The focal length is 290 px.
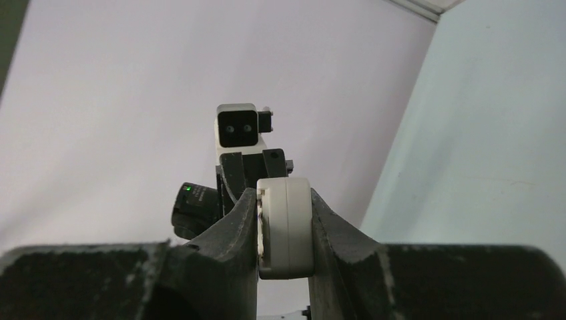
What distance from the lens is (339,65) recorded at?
77.0cm

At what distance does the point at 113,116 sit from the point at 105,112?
0.073 feet

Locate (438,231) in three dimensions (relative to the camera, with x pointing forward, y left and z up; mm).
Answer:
(490, -263, -120)

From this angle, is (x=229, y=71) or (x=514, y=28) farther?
(x=229, y=71)

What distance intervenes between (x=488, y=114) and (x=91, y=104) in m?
0.845

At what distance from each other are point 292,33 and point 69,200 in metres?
0.706

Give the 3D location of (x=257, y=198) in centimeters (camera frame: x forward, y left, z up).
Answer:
(12.0, 1.2, -1.6)

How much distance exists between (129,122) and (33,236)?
37.3 centimetres

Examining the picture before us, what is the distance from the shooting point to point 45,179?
0.700 metres

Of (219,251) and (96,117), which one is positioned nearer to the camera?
(219,251)

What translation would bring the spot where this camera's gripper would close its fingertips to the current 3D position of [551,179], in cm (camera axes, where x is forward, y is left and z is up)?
(19.3, -32.1, -0.4)

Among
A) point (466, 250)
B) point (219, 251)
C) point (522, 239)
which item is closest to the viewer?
point (466, 250)

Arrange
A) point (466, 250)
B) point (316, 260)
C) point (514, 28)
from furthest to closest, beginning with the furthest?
1. point (514, 28)
2. point (316, 260)
3. point (466, 250)

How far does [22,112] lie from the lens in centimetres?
68.0

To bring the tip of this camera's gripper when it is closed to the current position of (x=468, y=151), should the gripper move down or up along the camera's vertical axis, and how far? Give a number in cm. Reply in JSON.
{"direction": "up", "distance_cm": 3.3}

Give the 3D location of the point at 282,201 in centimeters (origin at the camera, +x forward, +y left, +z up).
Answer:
(10.9, 0.1, -1.5)

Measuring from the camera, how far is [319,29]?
0.755 metres

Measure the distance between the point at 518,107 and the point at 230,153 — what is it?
0.430 meters

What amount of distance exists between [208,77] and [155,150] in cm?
22.9

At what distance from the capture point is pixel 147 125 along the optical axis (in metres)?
0.718

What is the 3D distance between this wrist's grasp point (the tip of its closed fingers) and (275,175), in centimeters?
11.5

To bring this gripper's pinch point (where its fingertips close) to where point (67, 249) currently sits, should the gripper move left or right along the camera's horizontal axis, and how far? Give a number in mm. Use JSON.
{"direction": "left", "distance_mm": 26}

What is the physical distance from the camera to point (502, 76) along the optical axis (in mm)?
471

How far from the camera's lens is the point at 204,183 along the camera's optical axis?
74.9cm

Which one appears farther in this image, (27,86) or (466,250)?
(27,86)

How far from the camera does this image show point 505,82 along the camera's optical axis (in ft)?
1.511

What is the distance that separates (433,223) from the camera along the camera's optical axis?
19.91 inches
